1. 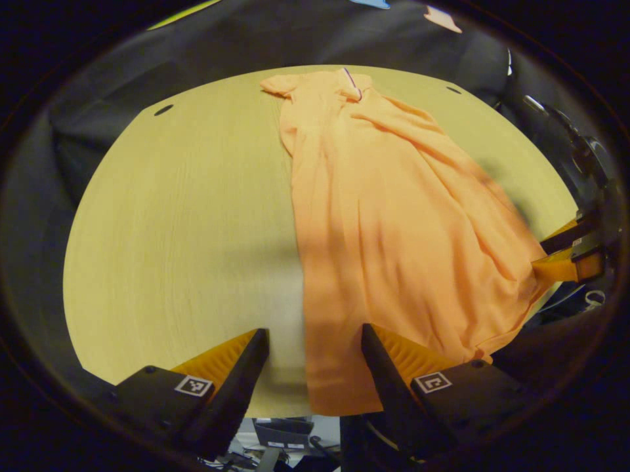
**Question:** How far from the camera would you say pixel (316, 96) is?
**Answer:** 25.5 cm

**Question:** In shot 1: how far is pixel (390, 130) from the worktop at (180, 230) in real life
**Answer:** 27.6 cm

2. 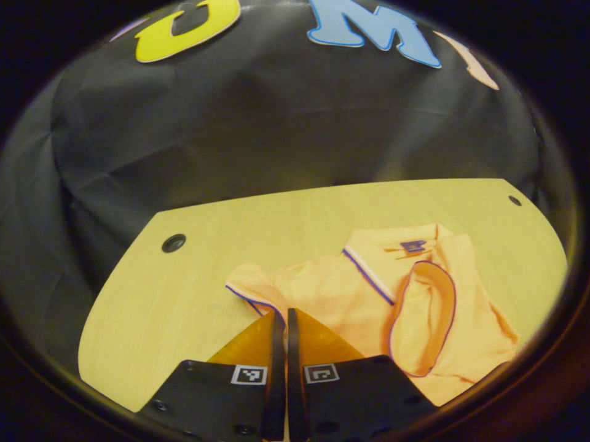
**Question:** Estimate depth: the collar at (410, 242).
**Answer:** 25.2 cm

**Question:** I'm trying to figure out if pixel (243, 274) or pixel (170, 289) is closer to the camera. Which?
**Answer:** pixel (243, 274)

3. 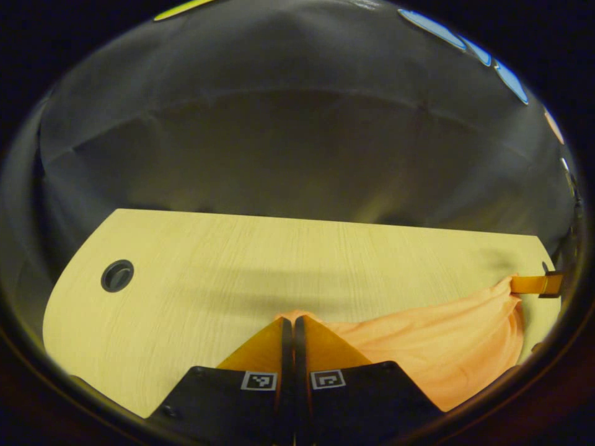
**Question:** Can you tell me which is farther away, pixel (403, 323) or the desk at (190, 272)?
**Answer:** the desk at (190, 272)

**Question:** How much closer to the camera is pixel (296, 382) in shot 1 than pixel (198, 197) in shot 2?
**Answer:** 31.9 cm

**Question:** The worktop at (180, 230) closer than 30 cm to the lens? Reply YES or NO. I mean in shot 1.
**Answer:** YES

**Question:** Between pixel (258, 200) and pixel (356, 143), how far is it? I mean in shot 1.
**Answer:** 13.1 cm

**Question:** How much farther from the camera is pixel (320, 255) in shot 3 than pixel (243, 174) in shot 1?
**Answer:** 3.2 cm

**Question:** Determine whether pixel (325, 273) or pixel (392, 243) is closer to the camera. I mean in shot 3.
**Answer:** pixel (325, 273)

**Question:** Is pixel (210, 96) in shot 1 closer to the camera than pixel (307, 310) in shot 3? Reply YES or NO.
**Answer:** NO

